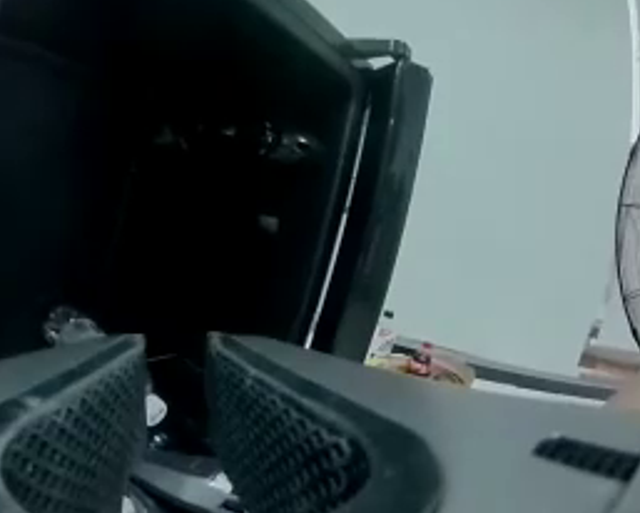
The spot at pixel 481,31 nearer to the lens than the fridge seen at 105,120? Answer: no
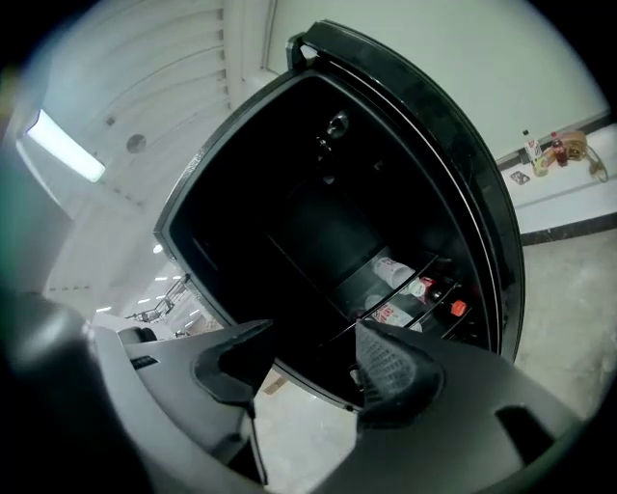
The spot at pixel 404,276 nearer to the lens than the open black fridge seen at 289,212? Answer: yes
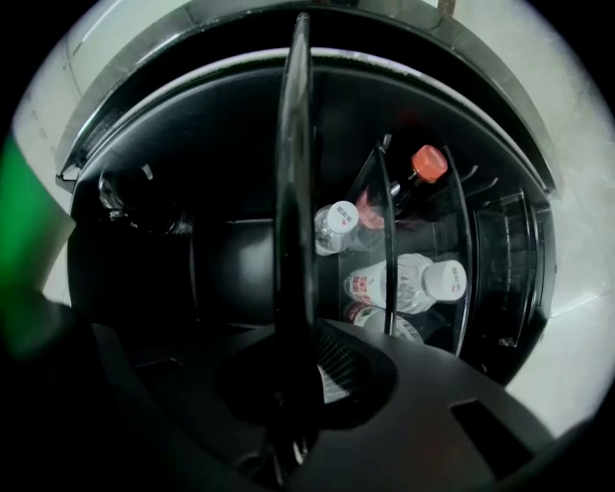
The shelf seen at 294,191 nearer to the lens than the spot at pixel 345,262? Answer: yes
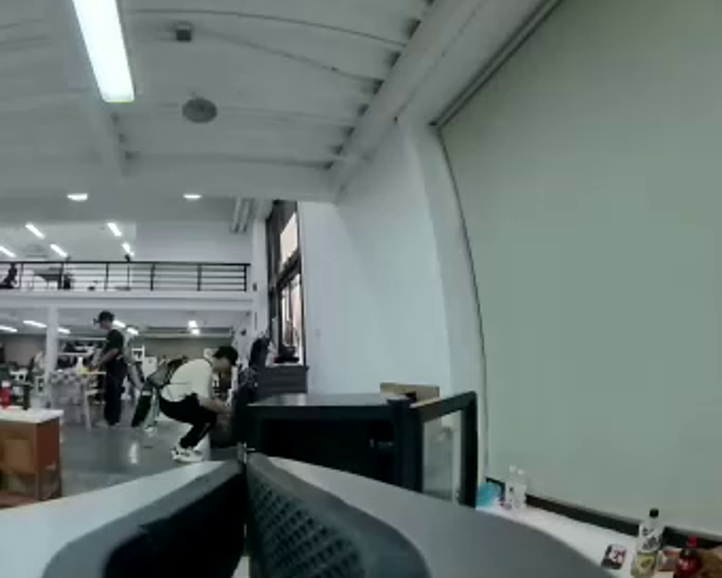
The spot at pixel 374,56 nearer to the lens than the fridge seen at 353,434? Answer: no
